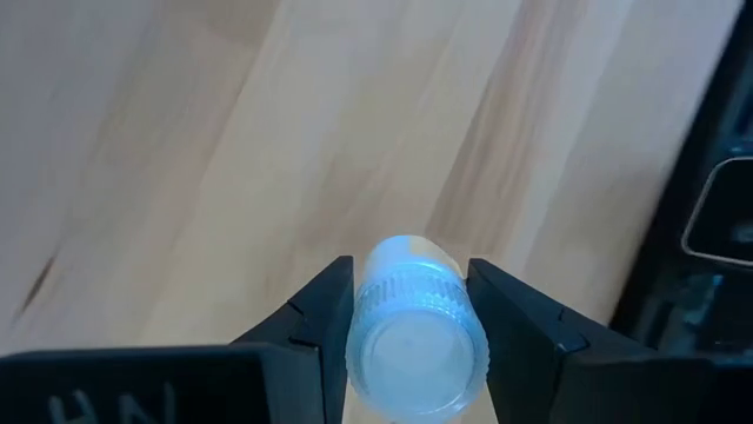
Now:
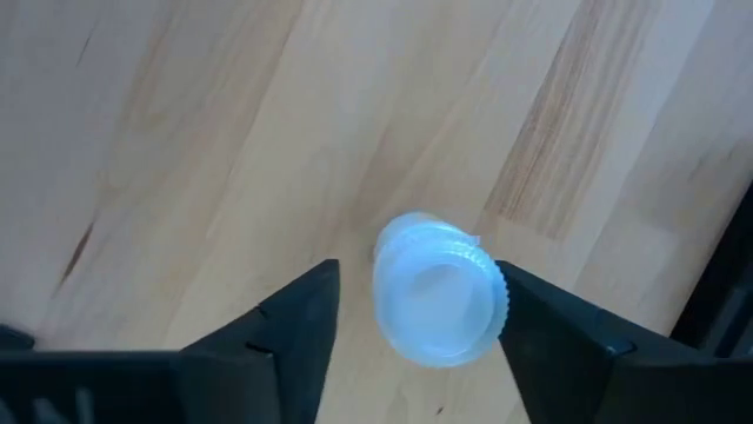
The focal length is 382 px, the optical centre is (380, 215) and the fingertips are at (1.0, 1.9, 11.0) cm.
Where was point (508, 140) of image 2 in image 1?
[446, 169]
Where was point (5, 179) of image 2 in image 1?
out of view
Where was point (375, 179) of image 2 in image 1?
[328, 202]
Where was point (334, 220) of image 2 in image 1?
[292, 239]
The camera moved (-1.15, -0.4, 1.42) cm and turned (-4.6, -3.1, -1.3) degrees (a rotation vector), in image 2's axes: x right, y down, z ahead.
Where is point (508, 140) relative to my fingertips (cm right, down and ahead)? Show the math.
Same point in image 1: (446, 169)
Lens distortion: small
Corrected for the turn = (446, 169) rotated by (4.6, 3.1, 1.3) degrees = (470, 139)
Disparity in x = 470 - 508 = -38 px
Pixels from centre = 470 - 380 = 90 px
Depth = (focal length × move right - pixels from centre × move ahead) / disparity = (382 × (-1.15) - 90 × 1.42) / (-38) = (-439.3 - 127.8) / (-38) = -567.1 / (-38) = 14.9 cm
Right of the camera = (x - centre x) × depth / focal length = (508 - 380) × 14.9 / 382 = 5.0 cm
Down from the camera = (y - centre y) × depth / focal length = (140 - 215) × 14.9 / 382 = -2.9 cm
From the fingertips = (right, down, depth) - fingertips = (5.0, -2.9, 14.9) - (1.0, 1.9, 11.0) = (4.0, -4.8, 3.9) cm
Between the fingers? no
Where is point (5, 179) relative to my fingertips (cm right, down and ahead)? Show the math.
Same point in image 1: out of view, so can't triangulate
Depth ≈ 14.2 cm
Right of the camera ≈ -14.1 cm
Down from the camera ≈ -1.4 cm
From the fingertips = (right, down, depth) - fingertips = (-14.1, -1.4, 14.2) - (1.0, 1.9, 11.0) = (-15.1, -3.3, 3.2) cm
Between the fingers? no
